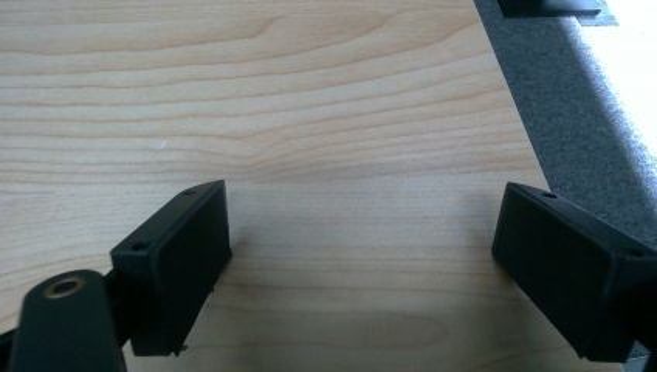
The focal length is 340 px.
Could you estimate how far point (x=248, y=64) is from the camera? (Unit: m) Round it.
Approx. 0.14 metres.
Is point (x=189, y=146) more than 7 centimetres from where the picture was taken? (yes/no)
Yes.
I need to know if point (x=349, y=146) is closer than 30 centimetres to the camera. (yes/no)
Yes.
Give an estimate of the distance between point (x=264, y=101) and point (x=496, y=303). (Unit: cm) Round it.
Approx. 11 centimetres.
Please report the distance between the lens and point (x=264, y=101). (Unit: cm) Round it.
Approx. 13 centimetres.
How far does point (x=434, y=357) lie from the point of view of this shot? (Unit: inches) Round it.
Approx. 4 inches.
